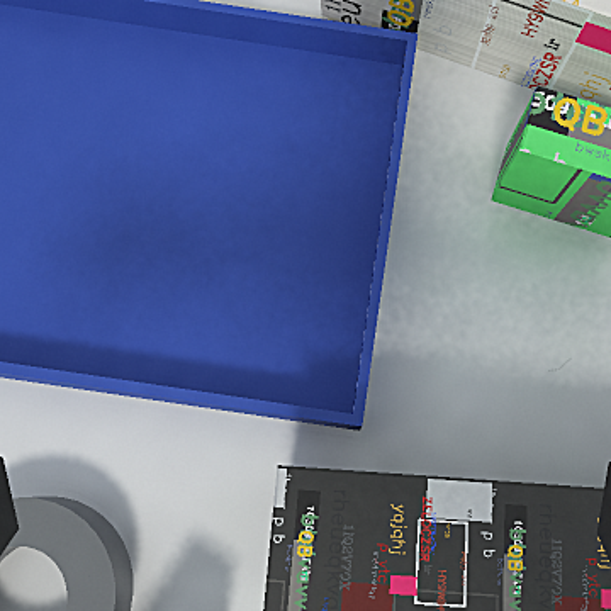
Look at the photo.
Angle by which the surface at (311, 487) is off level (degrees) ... 0
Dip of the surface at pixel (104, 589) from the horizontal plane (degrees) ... 0
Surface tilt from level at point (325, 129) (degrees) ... 0
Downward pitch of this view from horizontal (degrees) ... 76
